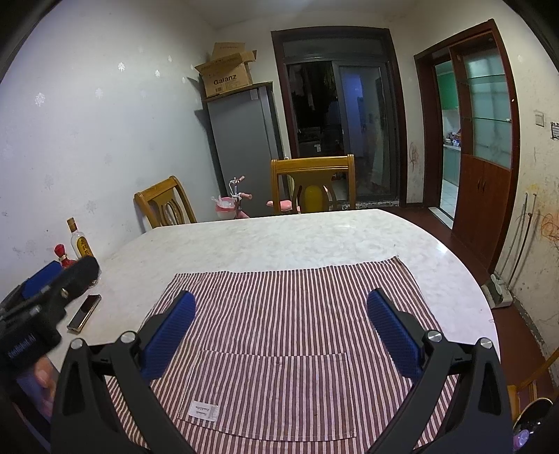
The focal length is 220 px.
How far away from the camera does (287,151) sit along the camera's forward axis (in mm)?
2484

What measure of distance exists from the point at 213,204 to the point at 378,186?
216.2 cm

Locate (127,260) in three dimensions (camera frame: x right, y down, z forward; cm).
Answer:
(-61.3, 11.9, 67.8)

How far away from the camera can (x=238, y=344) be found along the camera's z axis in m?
0.34

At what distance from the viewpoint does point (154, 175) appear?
1.13 meters

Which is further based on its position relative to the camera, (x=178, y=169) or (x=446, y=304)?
(x=178, y=169)

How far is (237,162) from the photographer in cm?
188.4

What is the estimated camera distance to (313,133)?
2515 millimetres

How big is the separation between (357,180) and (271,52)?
6.673 ft

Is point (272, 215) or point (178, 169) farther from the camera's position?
point (272, 215)

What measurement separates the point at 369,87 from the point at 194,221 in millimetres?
2552

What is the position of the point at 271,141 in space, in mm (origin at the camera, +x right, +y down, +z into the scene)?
(-99, -778, 1770)

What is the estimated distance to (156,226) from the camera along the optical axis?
1036mm

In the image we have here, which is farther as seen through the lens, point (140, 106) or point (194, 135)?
point (194, 135)

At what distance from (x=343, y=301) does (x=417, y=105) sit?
9.319 feet

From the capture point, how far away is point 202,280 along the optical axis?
0.52 meters

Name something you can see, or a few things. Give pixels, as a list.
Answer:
- small white label [203, 409]

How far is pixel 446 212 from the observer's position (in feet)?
7.37
